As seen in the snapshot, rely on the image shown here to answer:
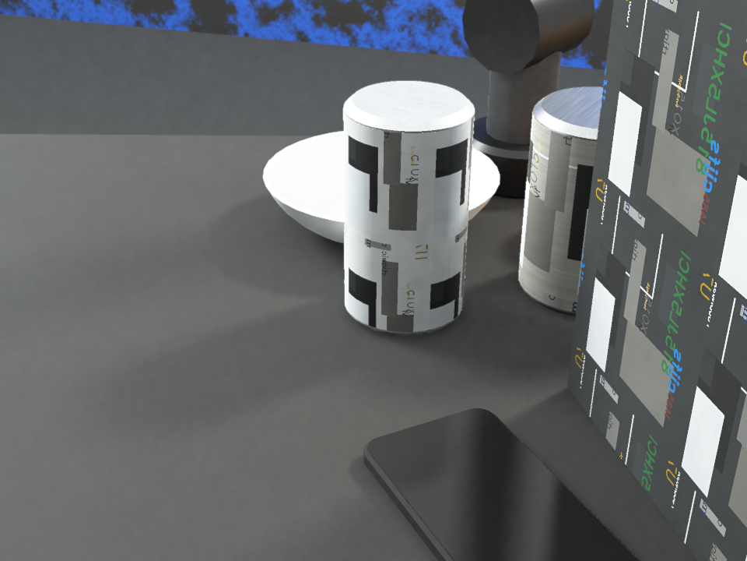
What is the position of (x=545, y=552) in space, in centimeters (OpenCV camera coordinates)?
(6.7, 10.7, 41.3)

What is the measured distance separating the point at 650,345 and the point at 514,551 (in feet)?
0.333

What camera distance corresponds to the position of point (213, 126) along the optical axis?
2698mm

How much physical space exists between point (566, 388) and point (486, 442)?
7.1cm

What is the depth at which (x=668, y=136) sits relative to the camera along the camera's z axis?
15.84 inches

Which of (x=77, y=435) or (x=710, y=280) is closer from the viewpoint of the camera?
(x=710, y=280)

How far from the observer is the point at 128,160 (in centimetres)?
77.0

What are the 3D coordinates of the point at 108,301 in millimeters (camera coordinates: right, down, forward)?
(-149, 12, 594)

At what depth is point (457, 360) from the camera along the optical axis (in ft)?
1.790

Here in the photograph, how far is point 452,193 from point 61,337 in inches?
8.69

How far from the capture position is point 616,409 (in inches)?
18.68

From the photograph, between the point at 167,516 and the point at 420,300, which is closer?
the point at 167,516

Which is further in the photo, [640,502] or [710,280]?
[640,502]

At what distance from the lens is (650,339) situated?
436mm

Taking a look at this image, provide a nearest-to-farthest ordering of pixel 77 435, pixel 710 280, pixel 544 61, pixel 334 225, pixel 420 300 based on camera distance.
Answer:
pixel 710 280, pixel 77 435, pixel 420 300, pixel 334 225, pixel 544 61

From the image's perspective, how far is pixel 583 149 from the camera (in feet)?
1.752

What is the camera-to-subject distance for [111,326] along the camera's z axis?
22.47 inches

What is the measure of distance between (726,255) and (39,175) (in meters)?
0.521

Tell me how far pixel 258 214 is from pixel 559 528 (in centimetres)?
33.9

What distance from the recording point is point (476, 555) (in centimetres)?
41.2

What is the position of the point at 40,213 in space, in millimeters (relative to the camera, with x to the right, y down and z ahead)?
(-218, -44, 692)

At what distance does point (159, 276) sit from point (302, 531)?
0.235 metres

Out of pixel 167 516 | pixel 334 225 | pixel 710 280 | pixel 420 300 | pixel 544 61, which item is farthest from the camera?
pixel 544 61
